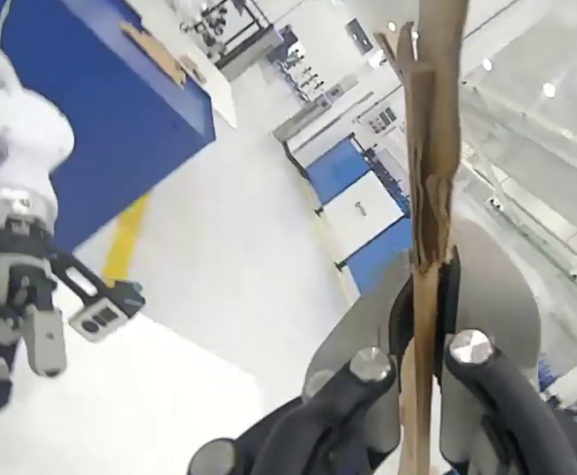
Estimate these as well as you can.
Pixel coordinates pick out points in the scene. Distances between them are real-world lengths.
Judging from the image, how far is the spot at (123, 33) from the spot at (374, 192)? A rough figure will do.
approximately 4.0 meters
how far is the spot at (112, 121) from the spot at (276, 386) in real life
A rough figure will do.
approximately 1.7 meters
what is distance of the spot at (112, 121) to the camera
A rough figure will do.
approximately 1.2 meters
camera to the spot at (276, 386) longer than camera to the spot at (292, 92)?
no
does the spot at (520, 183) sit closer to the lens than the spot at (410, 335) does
no
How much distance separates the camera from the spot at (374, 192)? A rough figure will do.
approximately 5.0 meters
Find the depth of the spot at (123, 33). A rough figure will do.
approximately 1.3 meters
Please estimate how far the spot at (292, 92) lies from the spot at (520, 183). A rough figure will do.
approximately 3.6 meters
